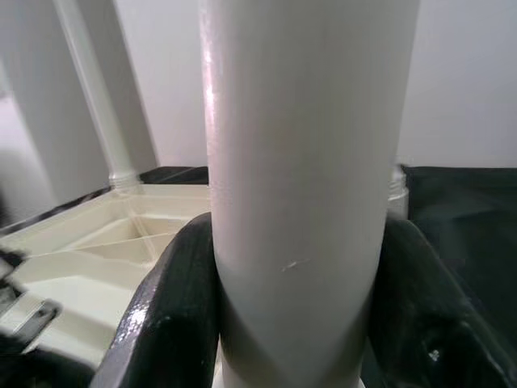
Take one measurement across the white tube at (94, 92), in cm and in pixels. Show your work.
True size: about 4.2 cm
Opposite edges: (85, 96), (106, 89)
Size in pixels = sqrt((106 - 85)^2 + (96 - 89)^2) = 22 px
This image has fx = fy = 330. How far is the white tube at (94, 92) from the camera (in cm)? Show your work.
Distance from the camera = focal length * true size / size in pixels = 330 * 4.2 / 22 = 63.0 cm
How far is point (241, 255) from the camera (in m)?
0.061
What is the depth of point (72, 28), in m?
0.538
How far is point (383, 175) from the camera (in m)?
0.060
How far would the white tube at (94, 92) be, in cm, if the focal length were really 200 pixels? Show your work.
Distance from the camera = focal length * true size / size in pixels = 200 * 4.2 / 22 = 38.2 cm
